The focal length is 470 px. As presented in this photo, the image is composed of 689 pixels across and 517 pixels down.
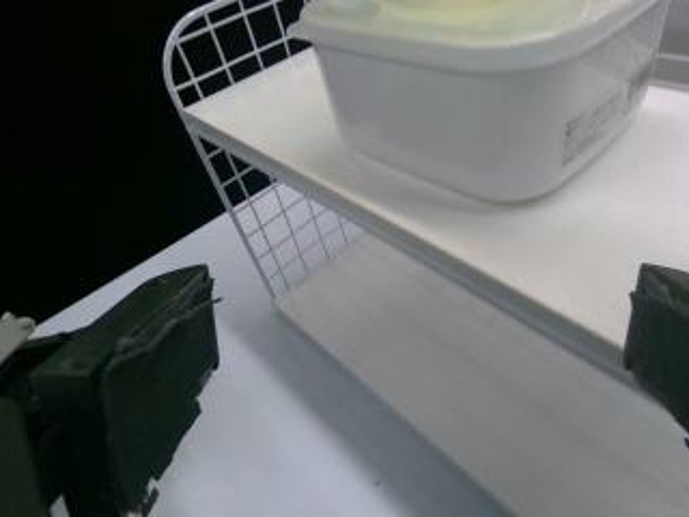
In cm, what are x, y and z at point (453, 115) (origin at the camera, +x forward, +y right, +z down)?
(15.6, 3.7, -4.8)

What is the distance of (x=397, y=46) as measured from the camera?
152 millimetres

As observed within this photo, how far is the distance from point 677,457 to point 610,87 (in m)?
0.230

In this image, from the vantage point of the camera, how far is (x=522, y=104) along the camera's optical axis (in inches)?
5.49

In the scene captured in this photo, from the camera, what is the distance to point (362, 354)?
1.208 ft

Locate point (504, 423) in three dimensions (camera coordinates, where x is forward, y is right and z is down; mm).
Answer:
(300, 106, 108)

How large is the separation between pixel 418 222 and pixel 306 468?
228 mm

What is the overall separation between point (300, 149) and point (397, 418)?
207 millimetres

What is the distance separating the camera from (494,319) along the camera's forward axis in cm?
36.0

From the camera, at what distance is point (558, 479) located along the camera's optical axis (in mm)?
268

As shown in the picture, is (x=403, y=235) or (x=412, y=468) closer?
(x=403, y=235)

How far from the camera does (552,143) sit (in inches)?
5.87

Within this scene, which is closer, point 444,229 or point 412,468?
point 444,229

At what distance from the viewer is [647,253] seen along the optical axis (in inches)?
5.61

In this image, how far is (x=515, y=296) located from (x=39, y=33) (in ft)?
3.312

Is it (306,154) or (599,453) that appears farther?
(599,453)

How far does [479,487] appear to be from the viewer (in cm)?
29.1
